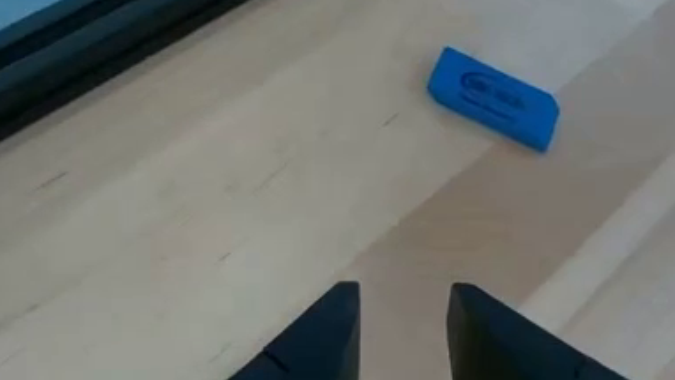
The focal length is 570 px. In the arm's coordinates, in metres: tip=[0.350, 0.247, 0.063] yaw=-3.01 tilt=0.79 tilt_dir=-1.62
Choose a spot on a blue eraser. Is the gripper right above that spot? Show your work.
Blue eraser: at (495, 99)
Going straight down, the gripper lands at: (349, 368)
Offset right in the picture ~ 0.052 m
Offset up in the picture ~ 0.093 m
Picture right, in the arm's axes = (cos(yaw), sin(yaw)) = (cos(-3.01), sin(-3.01)) = (-0.991, -0.131)
Picture up, in the arm's axes = (-sin(yaw), cos(yaw)) = (0.131, -0.991)
Move = offset right * picture right + offset up * picture up = 0.052 * (-0.991, -0.131) + 0.093 * (0.131, -0.991) = (-0.039, -0.099) m
Goal = tip + move = (0.350, 0.247) + (-0.039, -0.099) = (0.311, 0.148) m
Length of the move = sqrt((-0.039)**2 + (-0.099)**2) = 0.106 m
Lined up (within 0.02 m)? 0.106 >= 0.02, so no
